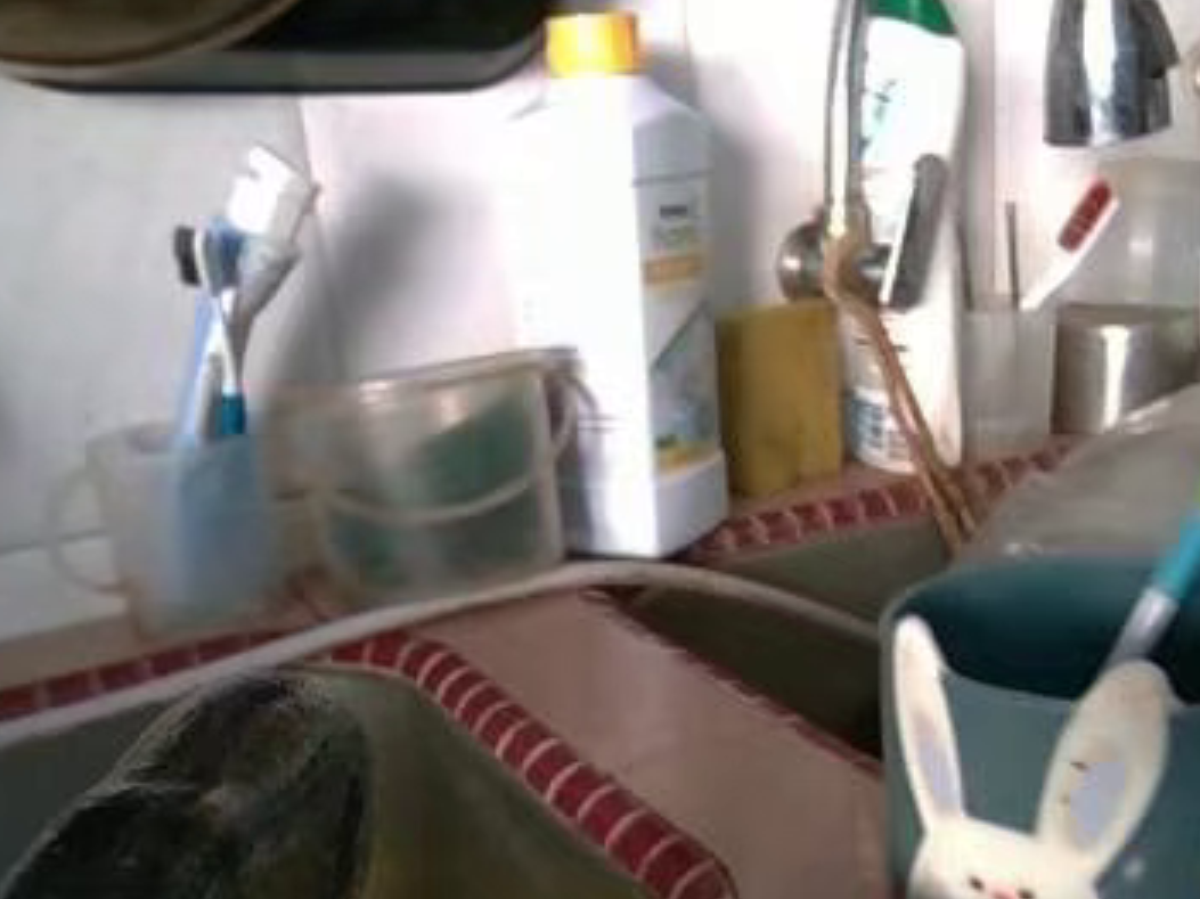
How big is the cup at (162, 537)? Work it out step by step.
Physical size ≈ 9.0 cm
Opposite edges: (146, 424), (175, 630)
Size in the image = sqrt((175 - 146)^2 + (630 - 424)^2) = 208 px
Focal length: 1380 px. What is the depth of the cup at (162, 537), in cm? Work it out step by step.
Depth = focal length * physical size / size in the image = 1380 * 9.0 / 208 = 59.7 cm
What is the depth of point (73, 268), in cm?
55.8
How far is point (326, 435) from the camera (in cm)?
53.0
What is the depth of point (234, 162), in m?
0.58
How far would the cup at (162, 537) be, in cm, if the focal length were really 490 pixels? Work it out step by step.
Depth = focal length * physical size / size in the image = 490 * 9.0 / 208 = 21.2 cm
